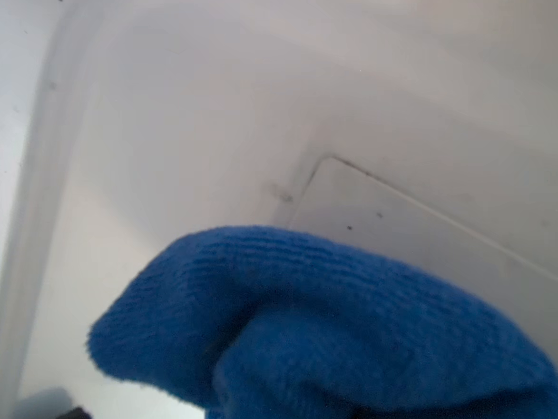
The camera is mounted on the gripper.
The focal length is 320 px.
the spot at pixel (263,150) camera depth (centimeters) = 11.0
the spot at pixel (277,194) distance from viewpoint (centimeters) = 10.9
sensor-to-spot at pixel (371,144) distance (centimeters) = 9.3
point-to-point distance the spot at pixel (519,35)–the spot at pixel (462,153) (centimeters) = 2.9
